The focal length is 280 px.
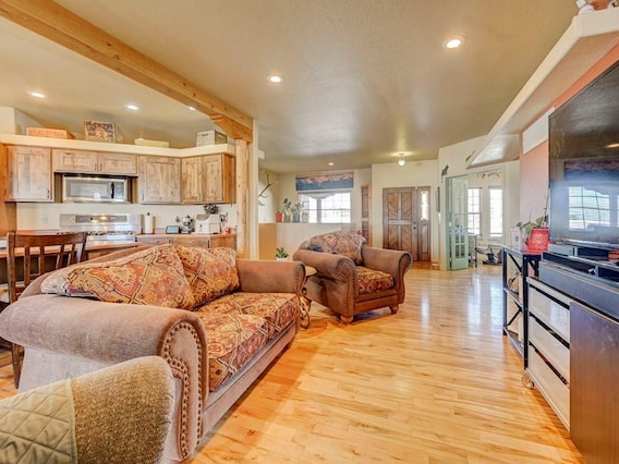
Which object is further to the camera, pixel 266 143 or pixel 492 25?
pixel 266 143

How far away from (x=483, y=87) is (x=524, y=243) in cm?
181

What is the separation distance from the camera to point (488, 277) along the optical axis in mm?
4991

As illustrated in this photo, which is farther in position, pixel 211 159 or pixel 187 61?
pixel 211 159

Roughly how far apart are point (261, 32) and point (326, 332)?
2569mm

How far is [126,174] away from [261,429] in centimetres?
416

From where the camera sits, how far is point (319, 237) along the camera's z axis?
3.44m

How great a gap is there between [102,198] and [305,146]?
3.35 metres

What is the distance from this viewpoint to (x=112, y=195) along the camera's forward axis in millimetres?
4232

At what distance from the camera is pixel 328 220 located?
7.83 metres

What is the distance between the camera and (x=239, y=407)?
1.64 metres

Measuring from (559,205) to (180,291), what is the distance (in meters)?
2.32

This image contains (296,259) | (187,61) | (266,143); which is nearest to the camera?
(187,61)

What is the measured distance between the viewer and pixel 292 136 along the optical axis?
4.64 meters

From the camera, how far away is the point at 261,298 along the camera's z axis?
6.87 ft

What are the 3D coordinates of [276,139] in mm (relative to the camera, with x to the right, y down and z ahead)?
(-567, -1599, 4842)

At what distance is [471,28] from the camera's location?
6.51 feet

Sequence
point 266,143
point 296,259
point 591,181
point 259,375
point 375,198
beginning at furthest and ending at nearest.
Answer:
point 375,198
point 266,143
point 296,259
point 259,375
point 591,181

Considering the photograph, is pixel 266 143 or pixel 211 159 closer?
pixel 211 159

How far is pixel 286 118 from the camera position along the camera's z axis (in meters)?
3.81

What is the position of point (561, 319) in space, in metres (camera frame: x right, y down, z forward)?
(1.34, 0.46, 1.42)

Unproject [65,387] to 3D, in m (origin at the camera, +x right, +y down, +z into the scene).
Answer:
(-0.38, 0.24, 0.45)

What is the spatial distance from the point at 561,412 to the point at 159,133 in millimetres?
5554
